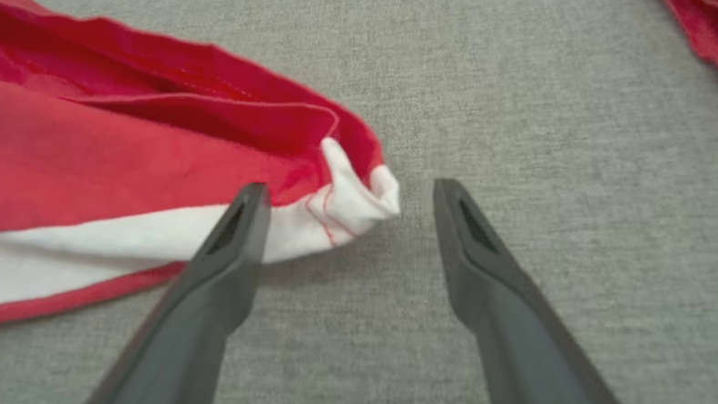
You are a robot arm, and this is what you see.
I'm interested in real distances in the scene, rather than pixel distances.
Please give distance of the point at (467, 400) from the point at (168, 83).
10.9 cm
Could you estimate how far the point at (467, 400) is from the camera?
9.9 cm
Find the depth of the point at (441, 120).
14.0 cm
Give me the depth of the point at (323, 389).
10.4 cm
